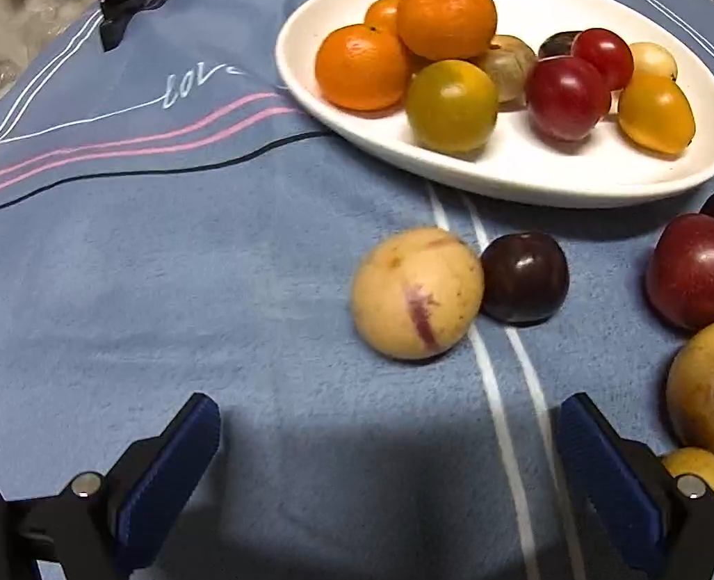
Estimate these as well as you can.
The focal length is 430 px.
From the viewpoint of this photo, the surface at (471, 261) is 12.0 cm away.
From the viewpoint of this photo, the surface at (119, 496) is 6.7 cm away.
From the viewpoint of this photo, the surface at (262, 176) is 18.0 cm away.
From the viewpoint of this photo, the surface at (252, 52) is 24.0 cm away.
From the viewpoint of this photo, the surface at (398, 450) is 11.7 cm away.
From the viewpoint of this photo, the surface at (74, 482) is 6.7 cm away.
